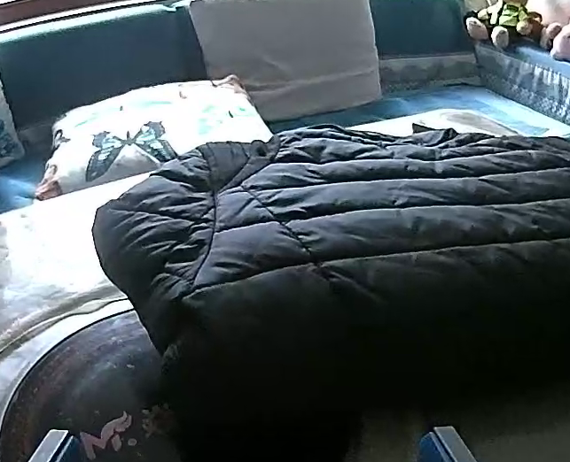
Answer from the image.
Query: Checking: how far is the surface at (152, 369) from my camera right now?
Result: 364 mm.
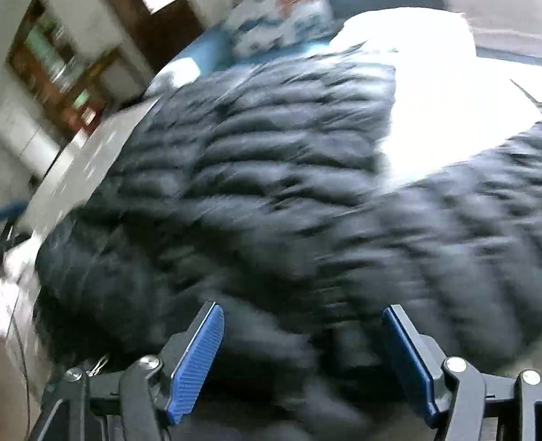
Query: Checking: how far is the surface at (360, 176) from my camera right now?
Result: 219 mm.
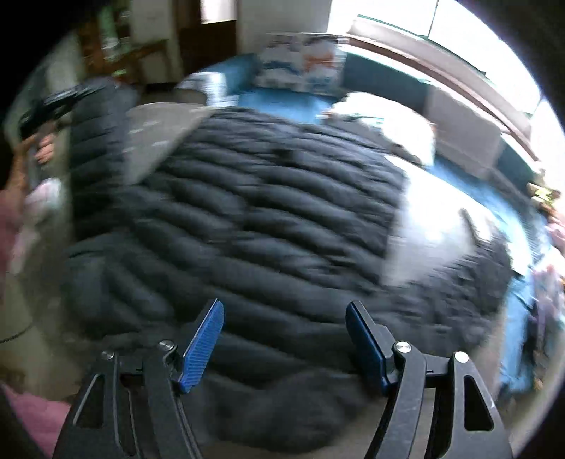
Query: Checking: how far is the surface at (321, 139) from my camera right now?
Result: 360 mm.
